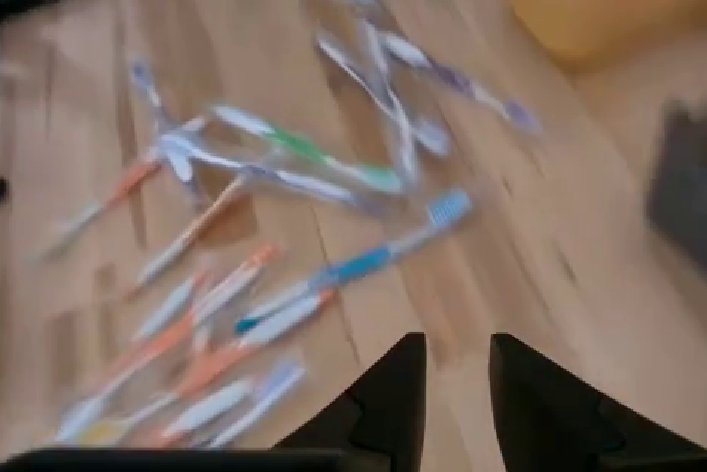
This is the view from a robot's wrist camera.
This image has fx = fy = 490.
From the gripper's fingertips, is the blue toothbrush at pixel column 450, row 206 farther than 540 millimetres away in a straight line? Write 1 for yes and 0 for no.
0

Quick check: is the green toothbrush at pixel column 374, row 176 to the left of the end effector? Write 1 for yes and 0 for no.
1

